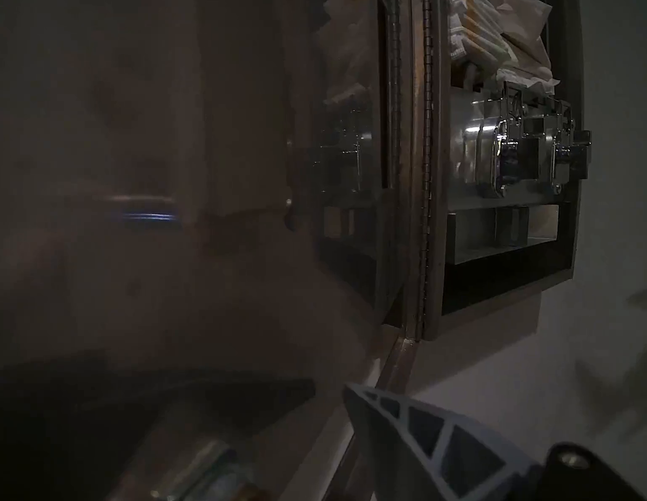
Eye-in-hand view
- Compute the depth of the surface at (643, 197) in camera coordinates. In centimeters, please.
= 64.7
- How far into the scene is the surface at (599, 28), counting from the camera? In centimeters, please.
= 65.3
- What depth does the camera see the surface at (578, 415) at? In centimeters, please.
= 73.9
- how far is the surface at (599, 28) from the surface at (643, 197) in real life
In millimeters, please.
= 292
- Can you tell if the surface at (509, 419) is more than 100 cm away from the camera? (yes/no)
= no
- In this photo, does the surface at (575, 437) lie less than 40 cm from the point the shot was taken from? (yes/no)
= no
